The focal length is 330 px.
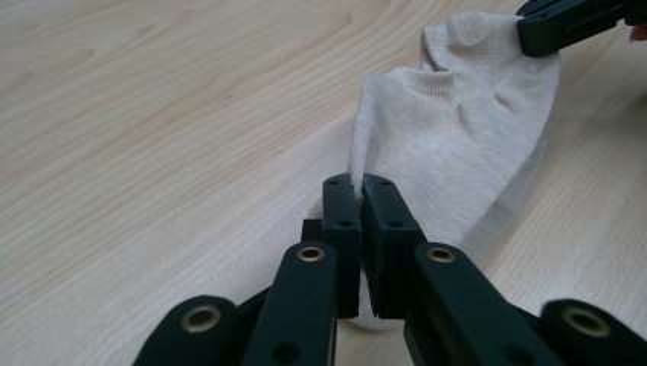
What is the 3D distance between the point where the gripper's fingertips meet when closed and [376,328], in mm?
59

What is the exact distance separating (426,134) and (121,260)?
16.1cm

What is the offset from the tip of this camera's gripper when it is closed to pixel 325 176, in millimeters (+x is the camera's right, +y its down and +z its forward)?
(-8, -12, 75)

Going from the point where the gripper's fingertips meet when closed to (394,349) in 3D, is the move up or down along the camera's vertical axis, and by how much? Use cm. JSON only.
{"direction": "down", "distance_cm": 6.2}

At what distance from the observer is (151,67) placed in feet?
0.789

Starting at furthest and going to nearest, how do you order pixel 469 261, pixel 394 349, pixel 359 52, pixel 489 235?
pixel 359 52 → pixel 489 235 → pixel 394 349 → pixel 469 261

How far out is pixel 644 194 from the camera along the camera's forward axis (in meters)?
0.182

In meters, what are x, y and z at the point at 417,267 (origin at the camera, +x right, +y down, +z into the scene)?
(0.020, 0.018, 0.069)

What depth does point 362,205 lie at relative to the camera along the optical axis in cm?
10.7

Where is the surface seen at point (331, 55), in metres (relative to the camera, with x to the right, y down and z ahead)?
(0.006, -0.097, 0.251)

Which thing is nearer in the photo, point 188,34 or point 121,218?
point 121,218

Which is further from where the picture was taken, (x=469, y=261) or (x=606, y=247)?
(x=606, y=247)

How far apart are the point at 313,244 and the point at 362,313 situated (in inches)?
2.97

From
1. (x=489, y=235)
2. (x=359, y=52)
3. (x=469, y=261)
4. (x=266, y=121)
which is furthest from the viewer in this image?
(x=359, y=52)

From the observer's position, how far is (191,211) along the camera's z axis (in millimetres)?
174

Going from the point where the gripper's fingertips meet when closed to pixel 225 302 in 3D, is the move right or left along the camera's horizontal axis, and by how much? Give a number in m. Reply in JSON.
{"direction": "left", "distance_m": 0.028}

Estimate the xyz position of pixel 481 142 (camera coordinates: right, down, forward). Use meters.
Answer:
(0.077, -0.020, 0.162)

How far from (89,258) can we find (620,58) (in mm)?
377

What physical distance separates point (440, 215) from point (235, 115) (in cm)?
14.4

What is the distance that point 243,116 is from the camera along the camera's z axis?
0.213m

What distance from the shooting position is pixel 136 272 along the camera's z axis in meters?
0.156

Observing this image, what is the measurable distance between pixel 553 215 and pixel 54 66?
341mm

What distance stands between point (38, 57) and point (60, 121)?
79mm

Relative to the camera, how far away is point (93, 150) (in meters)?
0.196

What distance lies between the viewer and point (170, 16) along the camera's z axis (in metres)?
0.280

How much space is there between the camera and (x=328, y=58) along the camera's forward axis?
0.814ft

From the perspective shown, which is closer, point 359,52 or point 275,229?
point 275,229
